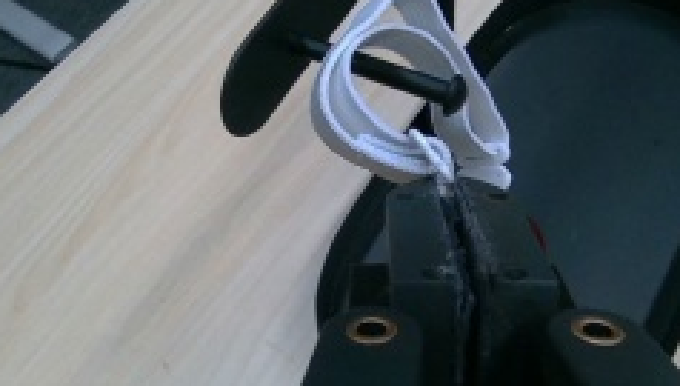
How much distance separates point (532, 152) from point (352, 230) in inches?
4.21

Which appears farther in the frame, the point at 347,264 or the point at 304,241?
the point at 304,241

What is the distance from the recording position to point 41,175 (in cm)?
37.9

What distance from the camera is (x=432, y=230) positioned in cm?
9.3

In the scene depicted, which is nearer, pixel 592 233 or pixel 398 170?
pixel 398 170

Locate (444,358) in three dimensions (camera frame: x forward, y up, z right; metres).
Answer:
(0.080, -0.022, 0.014)

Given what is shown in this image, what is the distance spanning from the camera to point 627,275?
0.940 feet

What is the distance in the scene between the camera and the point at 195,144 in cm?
37.0

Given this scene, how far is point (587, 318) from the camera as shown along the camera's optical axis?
0.241 ft

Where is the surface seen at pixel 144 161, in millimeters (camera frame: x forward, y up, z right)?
(372, 18, -113)

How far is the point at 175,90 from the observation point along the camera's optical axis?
394 mm

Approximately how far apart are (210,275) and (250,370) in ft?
0.182

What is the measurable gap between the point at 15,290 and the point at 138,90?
137 millimetres

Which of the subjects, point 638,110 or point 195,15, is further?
point 195,15

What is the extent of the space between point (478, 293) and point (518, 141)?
26.2 centimetres

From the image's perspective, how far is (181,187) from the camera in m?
0.358

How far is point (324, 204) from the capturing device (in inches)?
13.27
